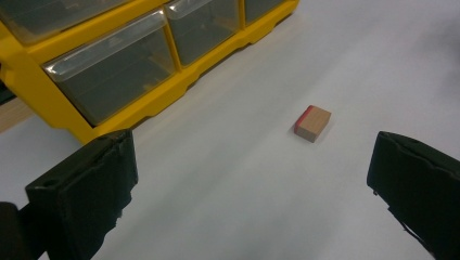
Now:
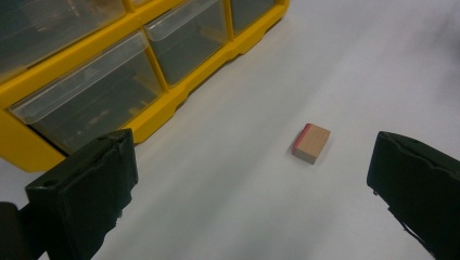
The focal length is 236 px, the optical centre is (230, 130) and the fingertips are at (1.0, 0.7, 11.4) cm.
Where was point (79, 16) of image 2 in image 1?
out of view
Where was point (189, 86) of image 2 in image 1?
[201, 68]
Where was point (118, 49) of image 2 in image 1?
[141, 22]
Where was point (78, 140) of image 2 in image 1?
[97, 107]
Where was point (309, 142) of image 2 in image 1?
[311, 122]
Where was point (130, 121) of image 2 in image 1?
[144, 95]
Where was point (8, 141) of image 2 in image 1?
[39, 94]
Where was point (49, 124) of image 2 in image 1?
[74, 85]
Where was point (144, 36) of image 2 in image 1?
[164, 14]
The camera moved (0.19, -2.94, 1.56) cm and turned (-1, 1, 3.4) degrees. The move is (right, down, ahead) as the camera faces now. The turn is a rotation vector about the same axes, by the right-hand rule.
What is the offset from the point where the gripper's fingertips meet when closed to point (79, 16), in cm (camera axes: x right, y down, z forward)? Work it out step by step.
Same point in image 1: out of view, so can't triangulate
Estimated depth ≈ 17.5 cm
Right of the camera = (x - centre x) * depth / focal length = (79 - 230) * 17.5 / 236 = -11.2 cm
Down from the camera = (y - centre y) * depth / focal length = (16 - 130) * 17.5 / 236 = -8.5 cm
From the fingertips = (right, down, depth) - fingertips = (-11.2, -8.5, 17.5) - (1.0, 0.7, 11.4) = (-12.2, -9.2, 6.1) cm
Between the fingers? no
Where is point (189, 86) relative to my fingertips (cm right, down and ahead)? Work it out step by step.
Same point in image 1: (201, 68)
Lens distortion: small
With the camera's turn undone = (201, 68) rotated by (1, -1, -3.4) degrees = (193, 65)
Disparity in y = 65 - 86 = -21 px
Pixels from centre = 65 - 130 = -65 px
Depth = (focal length * move down - pixels from centre * move ahead) / disparity = (236 * (-2.94) - (-65) * 1.56) / (-21) = (-693.84 - (-101.4)) / (-21) = -592.44 / (-21) = 28.2 cm
Right of the camera = (x - centre x) * depth / focal length = (189 - 230) * 28.2 / 236 = -4.9 cm
Down from the camera = (y - centre y) * depth / focal length = (86 - 130) * 28.2 / 236 = -5.3 cm
From the fingertips = (right, down, depth) - fingertips = (-4.9, -5.3, 28.2) - (1.0, 0.7, 11.4) = (-5.9, -6.0, 16.8) cm
Between the fingers? no
